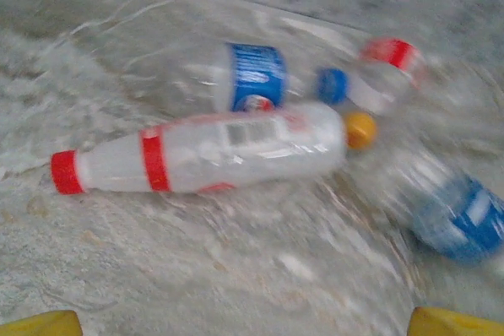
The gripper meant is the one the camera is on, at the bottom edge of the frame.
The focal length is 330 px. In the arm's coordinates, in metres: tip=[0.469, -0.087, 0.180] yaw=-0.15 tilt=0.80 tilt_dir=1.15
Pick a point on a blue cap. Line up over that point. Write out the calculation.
Blue cap: pixel (332, 82)
Spot straight below the gripper: (184, 316)
Error right in the image ~ 0.112 m
Error up in the image ~ 0.191 m
Image right, in the arm's axes = (cos(yaw), sin(yaw)) = (cos(-0.15), sin(-0.15)) = (0.989, -0.149)
Image up, in the arm's axes = (-sin(yaw), cos(yaw)) = (0.149, 0.989)
Move = error right * image right + error up * image up = 0.112 * (0.989, -0.149) + 0.191 * (0.149, 0.989) = (0.139, 0.172) m
Target = tip + move = (0.469, -0.087) + (0.139, 0.172) = (0.608, 0.085) m
Length of the move = sqrt(0.139**2 + 0.172**2) = 0.221 m
Lined up before moving (within 0.02 m)? 0.221 >= 0.02, so no
